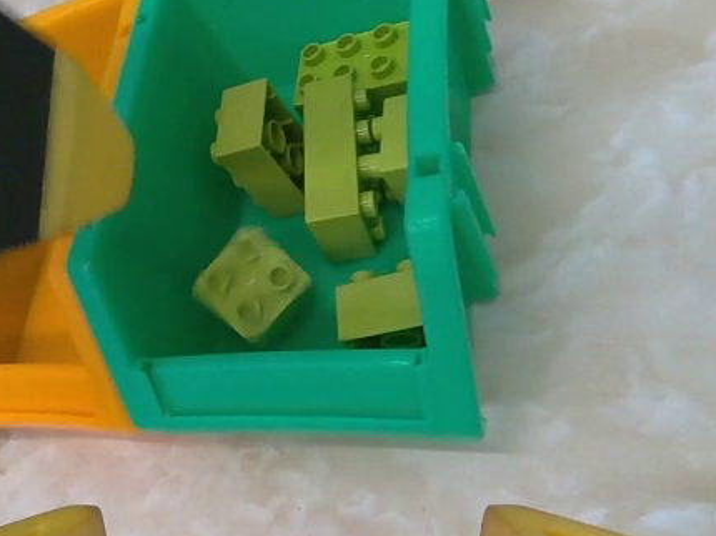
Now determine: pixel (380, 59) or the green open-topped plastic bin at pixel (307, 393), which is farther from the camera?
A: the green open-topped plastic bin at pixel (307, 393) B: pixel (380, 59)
B
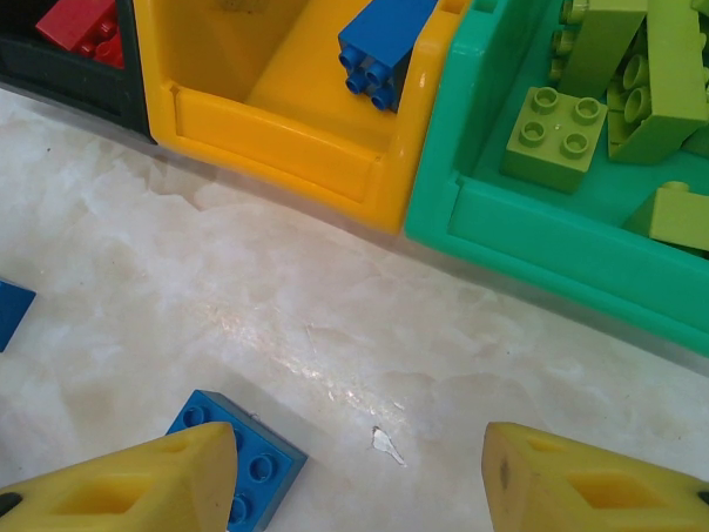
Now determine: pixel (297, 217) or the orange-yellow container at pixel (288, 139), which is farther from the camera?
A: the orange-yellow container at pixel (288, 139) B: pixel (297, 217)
B
